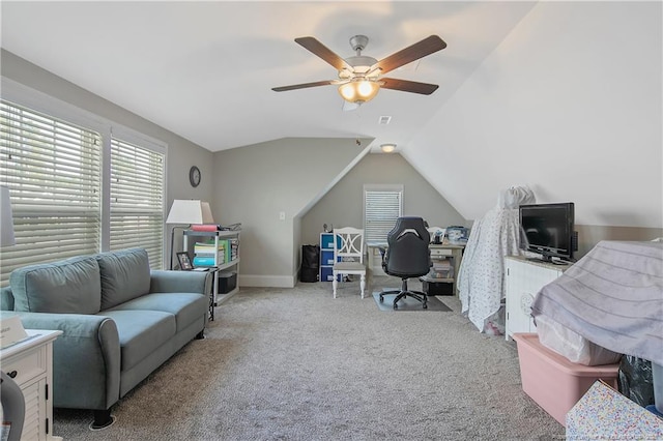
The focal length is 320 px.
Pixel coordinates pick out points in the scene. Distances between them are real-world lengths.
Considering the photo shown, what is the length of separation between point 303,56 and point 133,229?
2.46m

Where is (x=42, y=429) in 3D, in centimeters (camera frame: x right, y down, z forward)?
(-136, 98, 151)

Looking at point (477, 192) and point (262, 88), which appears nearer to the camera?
point (262, 88)

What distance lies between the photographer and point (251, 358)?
2.62 metres

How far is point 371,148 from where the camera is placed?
593cm

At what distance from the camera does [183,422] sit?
181 centimetres

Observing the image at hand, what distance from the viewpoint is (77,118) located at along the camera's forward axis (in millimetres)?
2570

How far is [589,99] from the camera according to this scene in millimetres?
2029

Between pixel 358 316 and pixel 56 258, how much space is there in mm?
2875

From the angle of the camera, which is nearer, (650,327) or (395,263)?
(650,327)

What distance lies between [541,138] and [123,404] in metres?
3.56

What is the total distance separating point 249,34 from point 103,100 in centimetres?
165

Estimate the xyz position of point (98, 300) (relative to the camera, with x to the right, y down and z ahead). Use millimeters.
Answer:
(-1729, 597, 2389)

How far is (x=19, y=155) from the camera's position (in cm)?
214

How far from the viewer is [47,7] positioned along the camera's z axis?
172 cm

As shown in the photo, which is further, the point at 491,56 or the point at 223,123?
the point at 223,123

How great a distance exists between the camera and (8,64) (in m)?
2.05

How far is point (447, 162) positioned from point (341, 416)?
12.4 feet

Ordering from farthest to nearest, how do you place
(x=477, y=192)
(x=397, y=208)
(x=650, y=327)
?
1. (x=397, y=208)
2. (x=477, y=192)
3. (x=650, y=327)

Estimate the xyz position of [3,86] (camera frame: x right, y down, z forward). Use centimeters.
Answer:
(-205, -84, 201)

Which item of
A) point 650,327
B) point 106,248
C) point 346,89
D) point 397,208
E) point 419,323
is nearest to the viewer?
point 650,327

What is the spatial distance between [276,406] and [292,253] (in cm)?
331

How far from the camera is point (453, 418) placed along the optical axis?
1877 mm
